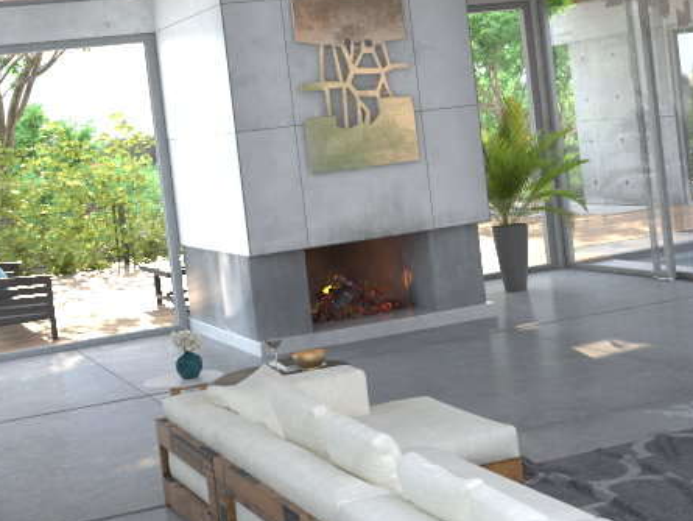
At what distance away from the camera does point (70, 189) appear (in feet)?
39.5

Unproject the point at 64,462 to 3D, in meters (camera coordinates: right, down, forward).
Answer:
(-1.57, 1.12, 7.76)

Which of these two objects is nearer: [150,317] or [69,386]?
[69,386]

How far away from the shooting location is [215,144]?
10873 millimetres

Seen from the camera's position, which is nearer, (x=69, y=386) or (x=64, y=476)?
(x=64, y=476)

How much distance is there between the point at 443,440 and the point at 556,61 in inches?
313

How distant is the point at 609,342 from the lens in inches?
374

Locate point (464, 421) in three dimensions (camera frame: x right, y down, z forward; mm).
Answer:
(530, 719, 6261)

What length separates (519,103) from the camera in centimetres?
1235

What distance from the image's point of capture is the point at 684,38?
1156cm

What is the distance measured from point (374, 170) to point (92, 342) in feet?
10.3

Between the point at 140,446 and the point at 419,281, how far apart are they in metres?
3.99

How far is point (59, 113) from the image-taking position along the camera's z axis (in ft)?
39.3

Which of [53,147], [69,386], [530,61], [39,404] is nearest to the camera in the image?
[39,404]

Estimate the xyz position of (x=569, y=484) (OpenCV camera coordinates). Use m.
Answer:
(0.98, 0.98, 6.14)

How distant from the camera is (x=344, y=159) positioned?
34.9 ft

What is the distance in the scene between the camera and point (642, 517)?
18.2 feet

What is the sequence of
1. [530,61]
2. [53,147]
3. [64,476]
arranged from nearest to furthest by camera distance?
[64,476], [53,147], [530,61]

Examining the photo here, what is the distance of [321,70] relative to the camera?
34.5ft

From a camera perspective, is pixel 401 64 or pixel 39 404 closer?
pixel 39 404

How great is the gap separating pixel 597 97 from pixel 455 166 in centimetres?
244

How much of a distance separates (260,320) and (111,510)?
408 cm

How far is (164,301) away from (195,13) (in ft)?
9.22
